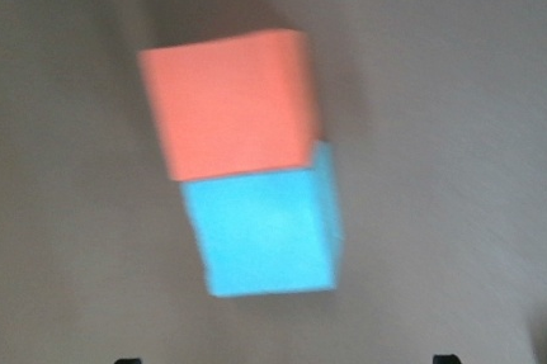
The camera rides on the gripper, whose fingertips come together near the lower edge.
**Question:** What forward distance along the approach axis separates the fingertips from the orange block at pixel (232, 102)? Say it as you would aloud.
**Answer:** Six centimetres

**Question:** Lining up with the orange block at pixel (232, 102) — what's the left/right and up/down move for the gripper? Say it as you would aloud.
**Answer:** Three centimetres to the left, nine centimetres up

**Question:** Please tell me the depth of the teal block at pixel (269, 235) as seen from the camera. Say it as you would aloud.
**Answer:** Twenty-three centimetres

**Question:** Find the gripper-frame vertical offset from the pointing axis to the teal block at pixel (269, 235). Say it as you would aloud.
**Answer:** Three centimetres up

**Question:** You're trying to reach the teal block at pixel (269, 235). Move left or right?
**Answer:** Left

